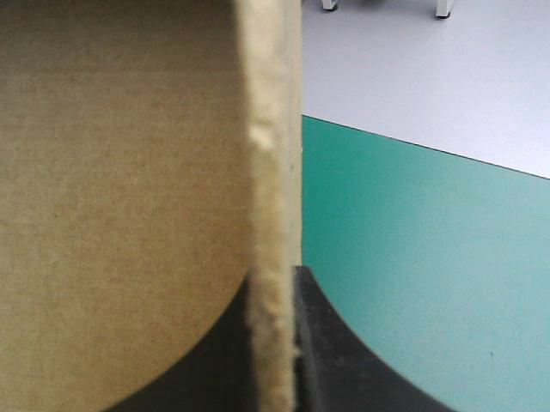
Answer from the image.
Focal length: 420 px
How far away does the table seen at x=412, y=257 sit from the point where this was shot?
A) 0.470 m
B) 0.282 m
A)
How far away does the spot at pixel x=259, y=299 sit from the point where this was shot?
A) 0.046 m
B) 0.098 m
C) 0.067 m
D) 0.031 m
B)
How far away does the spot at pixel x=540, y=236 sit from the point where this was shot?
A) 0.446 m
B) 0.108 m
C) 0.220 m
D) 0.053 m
A)
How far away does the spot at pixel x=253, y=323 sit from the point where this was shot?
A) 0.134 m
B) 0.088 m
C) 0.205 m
B)
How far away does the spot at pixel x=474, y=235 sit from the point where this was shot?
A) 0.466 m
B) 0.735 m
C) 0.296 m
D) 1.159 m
A)
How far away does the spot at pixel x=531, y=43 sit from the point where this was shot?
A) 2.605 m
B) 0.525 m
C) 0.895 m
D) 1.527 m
D)
